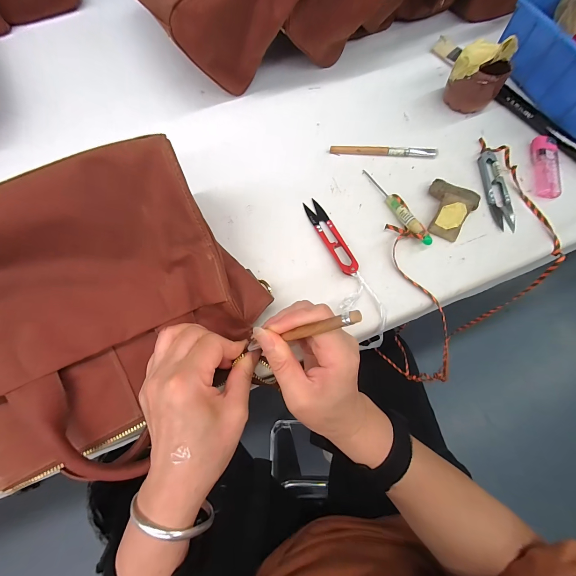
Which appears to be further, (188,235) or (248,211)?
(248,211)

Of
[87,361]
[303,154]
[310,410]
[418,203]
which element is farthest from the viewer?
[303,154]

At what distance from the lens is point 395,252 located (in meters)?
0.288

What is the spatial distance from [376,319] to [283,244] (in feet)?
0.408

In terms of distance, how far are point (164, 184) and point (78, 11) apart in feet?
1.655

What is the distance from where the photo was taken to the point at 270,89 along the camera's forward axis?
15.04 inches

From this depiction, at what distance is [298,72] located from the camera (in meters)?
0.390

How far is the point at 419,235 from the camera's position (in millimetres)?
283

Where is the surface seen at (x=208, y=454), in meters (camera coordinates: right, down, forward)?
(-0.054, 0.114, 0.187)

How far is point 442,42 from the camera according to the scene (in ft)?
1.248

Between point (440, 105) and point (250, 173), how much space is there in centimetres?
26.7

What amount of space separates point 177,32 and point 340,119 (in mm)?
203

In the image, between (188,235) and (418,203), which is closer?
(188,235)

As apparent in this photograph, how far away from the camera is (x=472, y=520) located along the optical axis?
228mm

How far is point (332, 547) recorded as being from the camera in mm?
313

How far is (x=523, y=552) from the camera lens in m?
0.215

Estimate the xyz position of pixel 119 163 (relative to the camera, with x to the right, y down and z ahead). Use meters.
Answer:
(-0.125, -0.093, 0.204)

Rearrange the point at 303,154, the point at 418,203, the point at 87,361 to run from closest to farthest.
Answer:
the point at 87,361
the point at 418,203
the point at 303,154

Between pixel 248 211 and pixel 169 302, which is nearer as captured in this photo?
pixel 169 302

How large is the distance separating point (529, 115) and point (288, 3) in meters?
0.312

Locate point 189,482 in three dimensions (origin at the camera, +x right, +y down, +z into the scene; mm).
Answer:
(-66, 130, 183)

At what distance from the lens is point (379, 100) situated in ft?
1.204

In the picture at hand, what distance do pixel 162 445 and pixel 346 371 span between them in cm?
13.6
